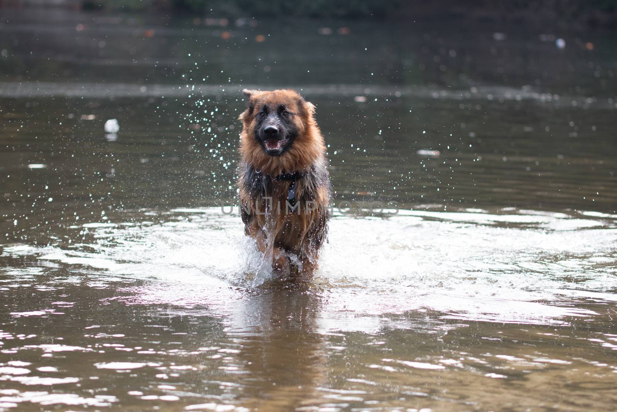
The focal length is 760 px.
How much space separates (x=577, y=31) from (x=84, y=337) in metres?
35.1

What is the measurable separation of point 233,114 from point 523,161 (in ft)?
19.6

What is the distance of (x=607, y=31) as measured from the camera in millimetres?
34688

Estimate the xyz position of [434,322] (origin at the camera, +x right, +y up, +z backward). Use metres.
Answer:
(0.93, -0.86, -5.55)

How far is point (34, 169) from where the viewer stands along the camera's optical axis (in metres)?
10.3

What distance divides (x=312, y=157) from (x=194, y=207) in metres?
2.97

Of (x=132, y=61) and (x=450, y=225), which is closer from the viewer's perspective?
(x=450, y=225)

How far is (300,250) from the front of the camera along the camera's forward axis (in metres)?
6.82

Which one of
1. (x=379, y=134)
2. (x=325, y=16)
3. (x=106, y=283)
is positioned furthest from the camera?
(x=325, y=16)

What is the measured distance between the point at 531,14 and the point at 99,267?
40.1 m

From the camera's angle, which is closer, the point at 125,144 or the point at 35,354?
the point at 35,354

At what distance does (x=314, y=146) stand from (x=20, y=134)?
24.6 ft

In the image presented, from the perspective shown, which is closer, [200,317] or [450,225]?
[200,317]

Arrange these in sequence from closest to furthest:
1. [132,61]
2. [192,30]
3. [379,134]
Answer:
[379,134] < [132,61] < [192,30]

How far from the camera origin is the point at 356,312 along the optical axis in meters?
5.80

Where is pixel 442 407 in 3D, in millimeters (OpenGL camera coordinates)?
(745, -1116, -4195)

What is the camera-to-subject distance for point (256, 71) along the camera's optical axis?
843 inches

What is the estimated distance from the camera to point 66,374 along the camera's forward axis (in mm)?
4531

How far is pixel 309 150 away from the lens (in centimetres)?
668

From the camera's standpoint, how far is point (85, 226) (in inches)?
320

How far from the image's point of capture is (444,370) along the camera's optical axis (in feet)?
15.5

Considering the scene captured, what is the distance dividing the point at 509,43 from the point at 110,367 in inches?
1158

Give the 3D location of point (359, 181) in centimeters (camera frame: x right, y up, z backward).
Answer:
(69, 33, -1033)
